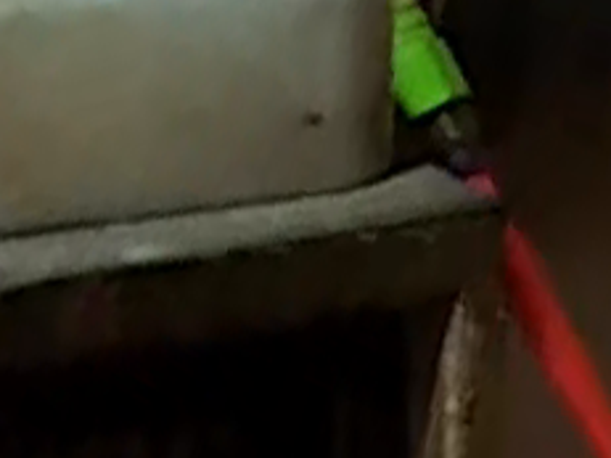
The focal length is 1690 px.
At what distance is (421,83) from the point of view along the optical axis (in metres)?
0.501

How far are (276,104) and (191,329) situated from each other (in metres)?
0.055

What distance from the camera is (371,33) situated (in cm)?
41.6

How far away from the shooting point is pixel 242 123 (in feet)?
1.314

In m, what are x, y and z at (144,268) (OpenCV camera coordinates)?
(-0.035, 0.008, 0.359)

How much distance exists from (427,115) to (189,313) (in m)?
0.143

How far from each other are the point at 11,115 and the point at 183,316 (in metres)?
0.059

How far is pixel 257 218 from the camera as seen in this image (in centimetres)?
38.1

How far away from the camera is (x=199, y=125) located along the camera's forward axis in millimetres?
412

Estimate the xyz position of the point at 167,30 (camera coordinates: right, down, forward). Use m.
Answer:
(-0.032, -0.046, 0.395)

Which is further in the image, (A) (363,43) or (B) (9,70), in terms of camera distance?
(A) (363,43)

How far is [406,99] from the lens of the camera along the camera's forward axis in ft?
1.657

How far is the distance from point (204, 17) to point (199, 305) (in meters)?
0.067

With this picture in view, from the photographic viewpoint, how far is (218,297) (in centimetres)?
37.5

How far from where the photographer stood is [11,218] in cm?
37.8

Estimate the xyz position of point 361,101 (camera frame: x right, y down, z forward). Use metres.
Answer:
(0.013, -0.031, 0.412)

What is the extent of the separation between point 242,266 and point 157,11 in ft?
0.224

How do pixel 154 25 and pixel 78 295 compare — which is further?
pixel 154 25

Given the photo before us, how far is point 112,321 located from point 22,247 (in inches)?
1.01

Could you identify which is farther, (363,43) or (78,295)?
(363,43)

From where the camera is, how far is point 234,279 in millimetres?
371
